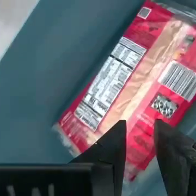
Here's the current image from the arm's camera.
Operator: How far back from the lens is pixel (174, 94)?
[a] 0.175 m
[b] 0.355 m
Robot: a
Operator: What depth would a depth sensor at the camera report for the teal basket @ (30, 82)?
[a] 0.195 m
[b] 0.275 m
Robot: a
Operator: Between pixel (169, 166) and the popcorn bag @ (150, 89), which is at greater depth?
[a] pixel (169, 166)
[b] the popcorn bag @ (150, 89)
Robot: b
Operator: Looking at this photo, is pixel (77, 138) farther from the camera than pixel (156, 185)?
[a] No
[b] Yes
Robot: b
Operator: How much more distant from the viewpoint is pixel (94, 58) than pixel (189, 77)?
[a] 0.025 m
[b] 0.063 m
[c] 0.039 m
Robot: b
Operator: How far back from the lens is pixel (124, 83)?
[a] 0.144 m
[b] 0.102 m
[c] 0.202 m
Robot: c
